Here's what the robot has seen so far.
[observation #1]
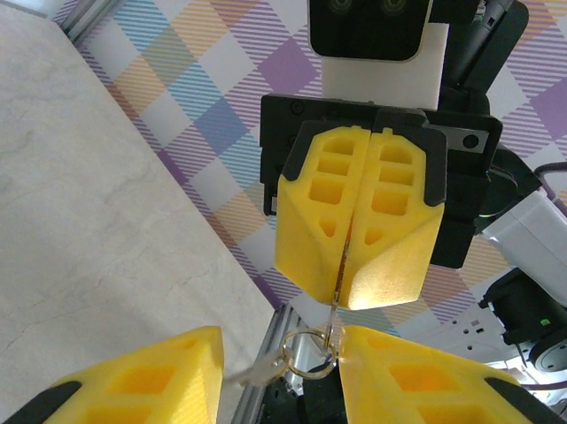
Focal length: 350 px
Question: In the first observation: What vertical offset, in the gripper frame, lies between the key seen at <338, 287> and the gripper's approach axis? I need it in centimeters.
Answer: Up 1.4 centimetres.

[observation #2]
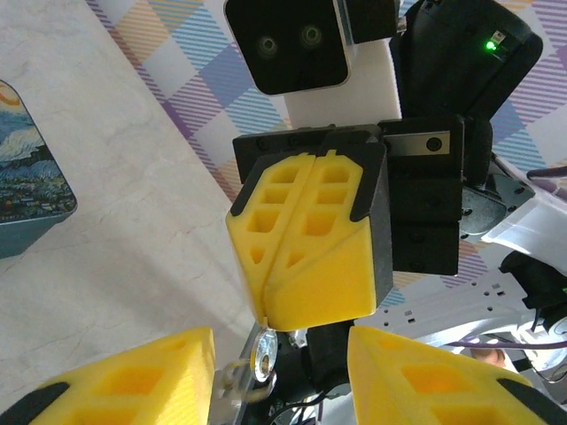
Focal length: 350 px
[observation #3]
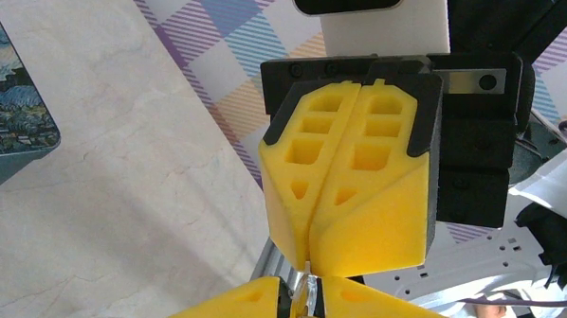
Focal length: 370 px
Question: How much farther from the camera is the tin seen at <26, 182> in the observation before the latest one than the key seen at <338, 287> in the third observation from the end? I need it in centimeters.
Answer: 15.9 centimetres.

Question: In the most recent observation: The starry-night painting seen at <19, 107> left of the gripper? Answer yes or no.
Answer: Yes.

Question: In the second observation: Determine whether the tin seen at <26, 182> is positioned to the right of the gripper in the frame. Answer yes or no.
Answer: No.

